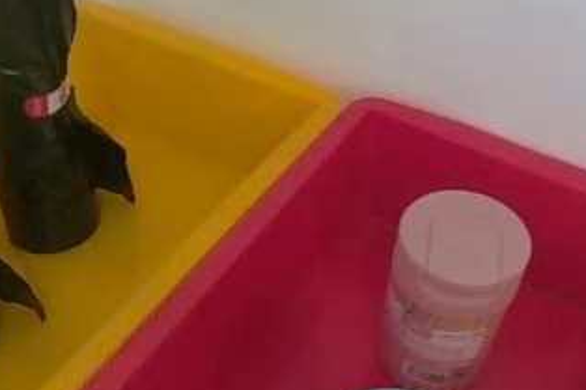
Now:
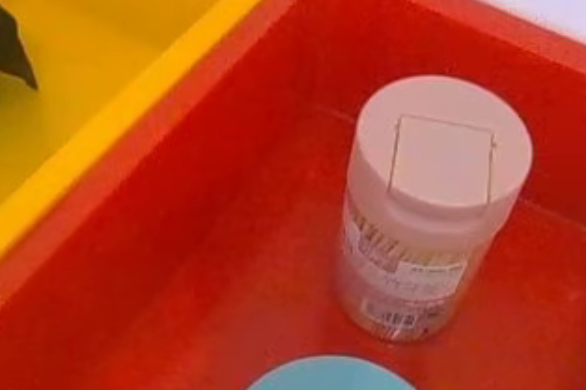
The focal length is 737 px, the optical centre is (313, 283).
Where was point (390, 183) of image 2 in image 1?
[427, 268]
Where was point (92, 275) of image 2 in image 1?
[200, 342]
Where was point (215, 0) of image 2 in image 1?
[279, 134]
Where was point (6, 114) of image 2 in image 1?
[109, 224]
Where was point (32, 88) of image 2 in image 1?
[131, 203]
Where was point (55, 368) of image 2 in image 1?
out of view
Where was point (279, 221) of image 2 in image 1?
[332, 304]
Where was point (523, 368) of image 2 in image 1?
out of view
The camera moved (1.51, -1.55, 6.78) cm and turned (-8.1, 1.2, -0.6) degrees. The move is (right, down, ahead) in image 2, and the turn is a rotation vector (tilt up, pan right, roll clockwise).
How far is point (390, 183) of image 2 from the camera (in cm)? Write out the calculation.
Match in image 1: (427, 268)
Lens distortion: small
Without the rotation = (427, 268) rotated by (8.1, -1.2, 0.6) degrees = (413, 164)
Parallax in x = 413 - 390 = 23 px
Pixels from centre = 413 - 313 = 100 px
Depth = (focal length × move right - pixels from centre × move ahead) / parallax = (737 × 1.51 - 100 × 6.78) / 23 = (1112.87 - 678) / 23 = 434.87 / 23 = 18.9 cm
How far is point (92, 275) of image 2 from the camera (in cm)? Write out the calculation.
Match in image 1: (200, 342)
Lens distortion: small
Without the rotation = (200, 342) rotated by (8.1, -1.2, 0.6) degrees = (184, 236)
Parallax in x = 184 - 92 = 92 px
Pixels from centre = 184 - 313 = -129 px
Depth = (focal length × move right - pixels from centre × move ahead) / parallax = (737 × 1.51 - (-129) × 6.78) / 92 = (1112.87 - (-874.62)) / 92 = 1987.49 / 92 = 21.6 cm
